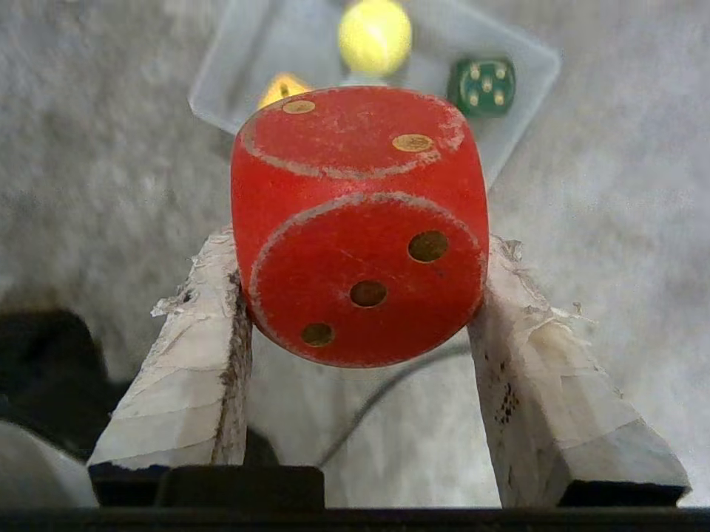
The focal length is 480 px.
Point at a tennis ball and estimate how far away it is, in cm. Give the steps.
Position in the image: (376, 24)
Endpoints: (338, 38), (410, 38)
Size in the image = 410 − 338 = 72 px
Actual size ≈ 6.3 cm
Distance = focal length × actual size ÷ size in the image = 480 × 6.3 ÷ 72 = 42.0 cm
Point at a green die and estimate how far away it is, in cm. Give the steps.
Position in the image: (481, 86)
Endpoints: (447, 87), (515, 87)
Size in the image = 515 − 447 = 68 px
Actual size ≈ 5.6 cm
Distance = focal length × actual size ÷ size in the image = 480 × 5.6 ÷ 68 = 39.5 cm
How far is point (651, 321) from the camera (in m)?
0.514
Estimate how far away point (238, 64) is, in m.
0.462
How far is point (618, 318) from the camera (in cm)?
51.2
